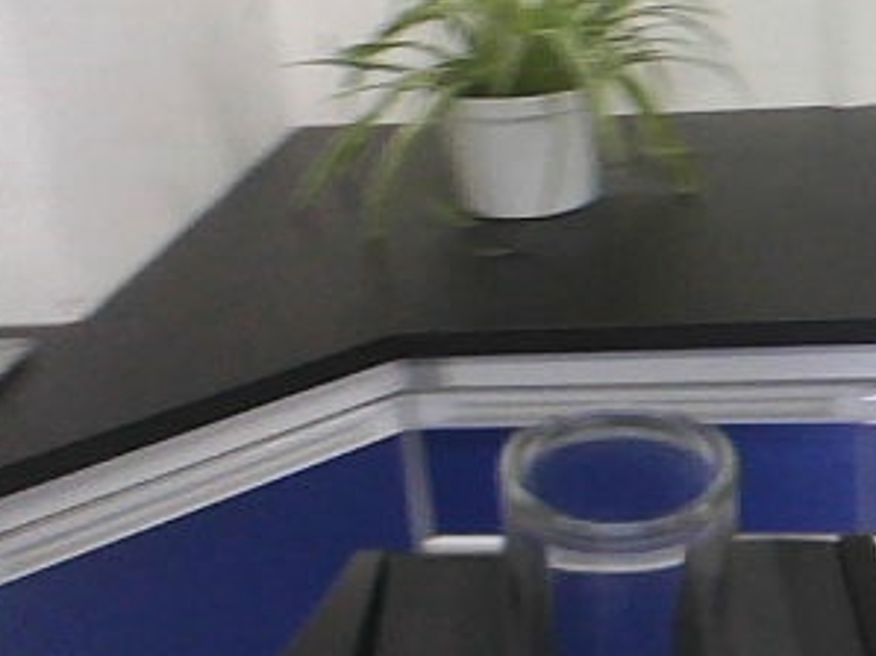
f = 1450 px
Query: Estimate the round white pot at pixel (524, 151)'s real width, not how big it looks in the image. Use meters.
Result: 0.143m or so.
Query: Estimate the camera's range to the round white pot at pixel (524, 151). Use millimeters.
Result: Depth: 1393mm.
